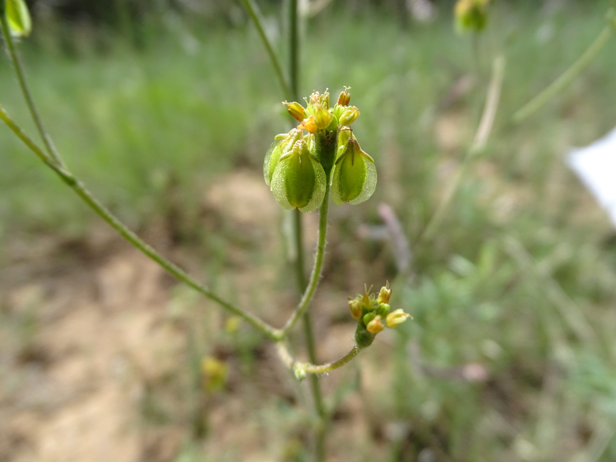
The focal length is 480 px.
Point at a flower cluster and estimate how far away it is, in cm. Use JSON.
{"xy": [319, 156], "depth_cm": 4.0}
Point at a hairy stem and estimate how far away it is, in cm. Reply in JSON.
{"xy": [316, 266], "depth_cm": 4.2}
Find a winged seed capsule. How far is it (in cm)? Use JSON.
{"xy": [298, 179], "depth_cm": 3.9}
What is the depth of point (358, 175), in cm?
4.0
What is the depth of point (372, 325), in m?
0.040
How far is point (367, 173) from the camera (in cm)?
4.0
